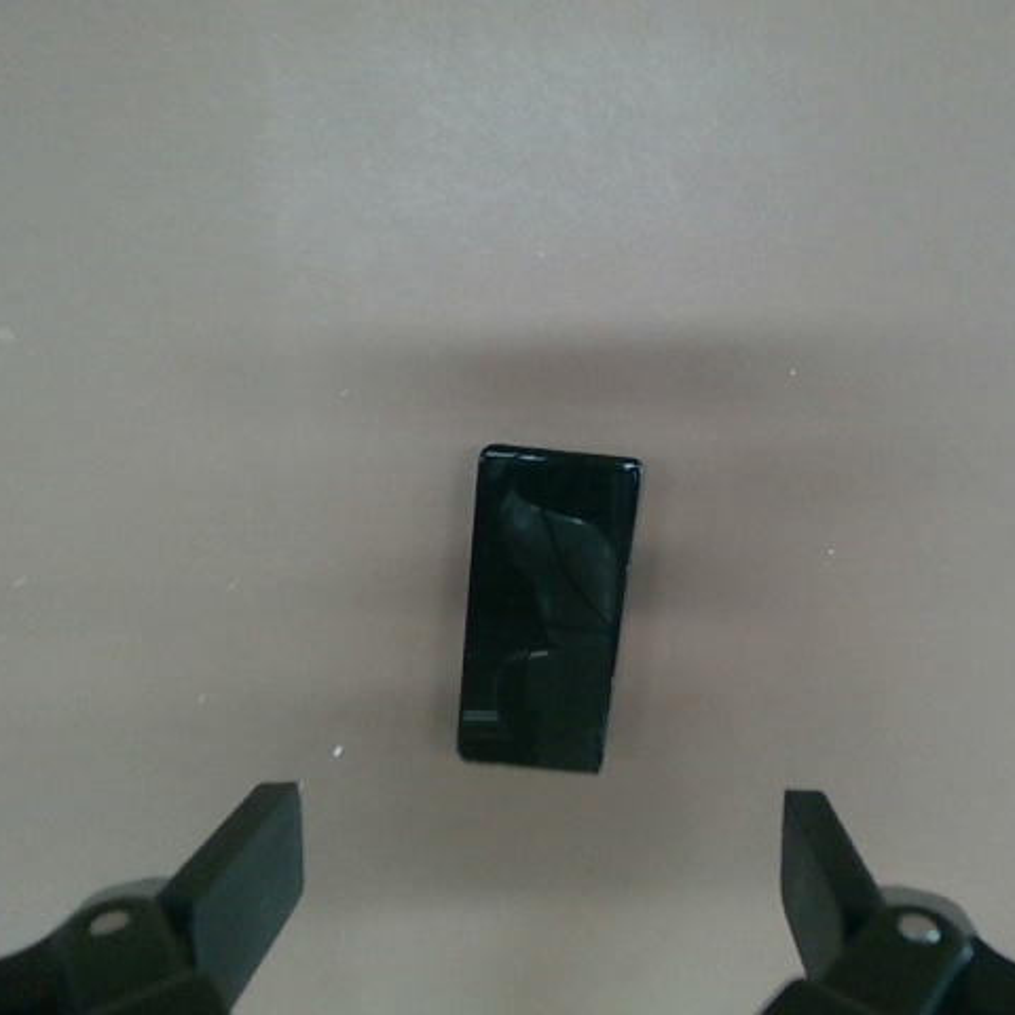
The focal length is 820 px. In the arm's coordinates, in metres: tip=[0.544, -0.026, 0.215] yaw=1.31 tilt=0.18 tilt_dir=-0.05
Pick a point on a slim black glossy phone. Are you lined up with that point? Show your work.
Slim black glossy phone: at (552, 523)
Going straight down, the gripper lands at: (556, 514)
Gap right in the picture ≈ -0.002 m
Gap up in the picture ≈ -0.004 m
Picture right, in the arm's axes = (cos(yaw), sin(yaw)) = (cos(1.31), sin(1.31)) = (0.258, 0.966)
Picture up, in the arm's axes = (-sin(yaw), cos(yaw)) = (-0.966, 0.258)
Move = gap right · picture right + gap up · picture up = -0.002 · (0.258, 0.966) + (-0.004) · (-0.966, 0.258) = (0.003, -0.003) m
Goal = tip + move = (0.544, -0.026) + (0.003, -0.003) = (0.547, -0.029) m
Distance to move = √(0.003² + (-0.003)²) = 0.004 m
Lined up (within 0.02 m)? 0.004 < 0.02, so yes
